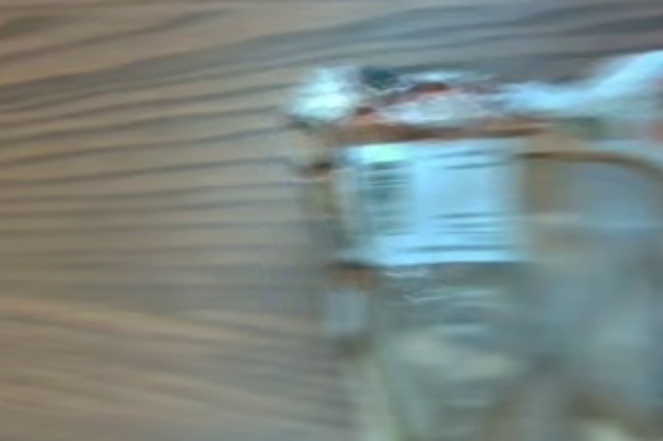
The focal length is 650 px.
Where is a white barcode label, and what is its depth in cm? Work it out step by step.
Pixel: (430, 190)
Edge pixels: (349, 206), (518, 199)
Span in the image = √((518 - 349)² + (206 - 199)²) = 169 px
Actual span ≈ 5.2 cm
Distance = focal length · actual span / span in the image = 650 · 5.2 / 169 = 20.0 cm
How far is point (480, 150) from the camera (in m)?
0.192
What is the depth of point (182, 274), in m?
0.274
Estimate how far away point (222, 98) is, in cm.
25.3
